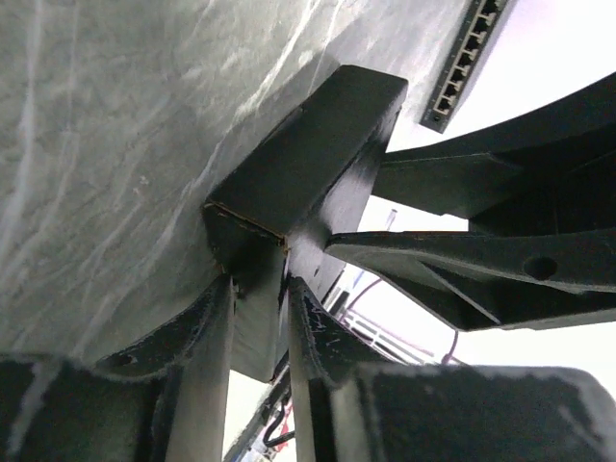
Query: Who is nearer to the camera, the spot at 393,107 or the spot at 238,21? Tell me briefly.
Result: Going with the spot at 238,21.
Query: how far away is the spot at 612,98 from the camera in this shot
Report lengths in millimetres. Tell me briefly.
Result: 152 mm from the camera.
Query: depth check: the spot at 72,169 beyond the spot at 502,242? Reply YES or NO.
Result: NO
